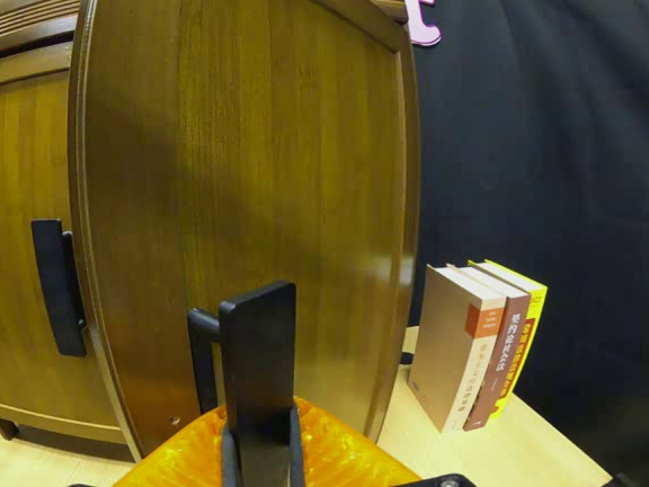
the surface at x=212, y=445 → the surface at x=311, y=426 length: 36 mm
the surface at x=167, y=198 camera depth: 121 mm
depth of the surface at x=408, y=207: 336 mm
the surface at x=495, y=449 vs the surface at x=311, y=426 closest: the surface at x=311, y=426
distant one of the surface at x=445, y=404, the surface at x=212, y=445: the surface at x=445, y=404
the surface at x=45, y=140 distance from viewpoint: 237 mm
